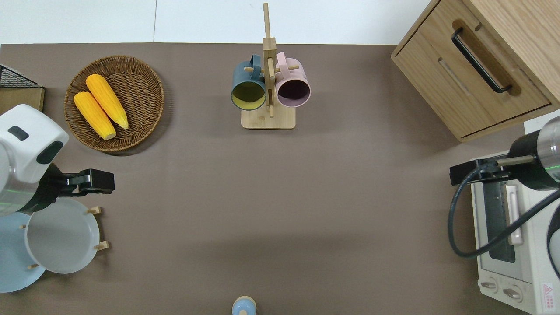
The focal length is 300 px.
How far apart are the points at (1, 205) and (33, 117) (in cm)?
10.0
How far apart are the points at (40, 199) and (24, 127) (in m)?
0.096
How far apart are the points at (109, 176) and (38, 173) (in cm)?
12.6
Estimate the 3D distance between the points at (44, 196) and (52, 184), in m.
0.017
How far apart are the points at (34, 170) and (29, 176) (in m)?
0.008
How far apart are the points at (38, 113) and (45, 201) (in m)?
0.114
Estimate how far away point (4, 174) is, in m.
0.304
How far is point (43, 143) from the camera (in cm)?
33.7
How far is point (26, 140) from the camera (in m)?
0.333
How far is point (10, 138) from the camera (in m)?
0.329
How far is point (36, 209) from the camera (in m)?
0.387
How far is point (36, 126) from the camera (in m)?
0.341
